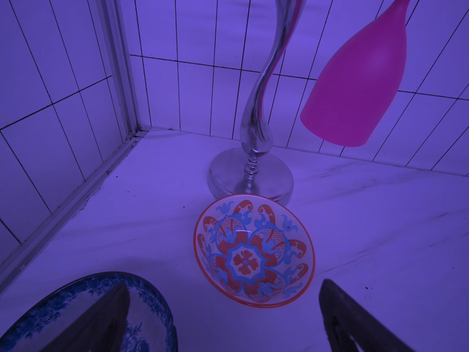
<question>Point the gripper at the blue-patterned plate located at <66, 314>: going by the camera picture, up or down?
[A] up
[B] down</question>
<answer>[B]</answer>
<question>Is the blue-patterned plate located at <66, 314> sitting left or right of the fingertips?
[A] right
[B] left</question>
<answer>[B]</answer>
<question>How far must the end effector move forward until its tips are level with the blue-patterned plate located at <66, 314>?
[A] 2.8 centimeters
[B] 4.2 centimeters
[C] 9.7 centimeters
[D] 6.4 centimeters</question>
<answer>[A]</answer>
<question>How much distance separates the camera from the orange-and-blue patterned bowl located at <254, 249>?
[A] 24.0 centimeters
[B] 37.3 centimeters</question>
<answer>[A]</answer>
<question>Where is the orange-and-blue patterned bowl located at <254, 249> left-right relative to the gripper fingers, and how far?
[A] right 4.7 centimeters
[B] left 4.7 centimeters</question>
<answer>[A]</answer>
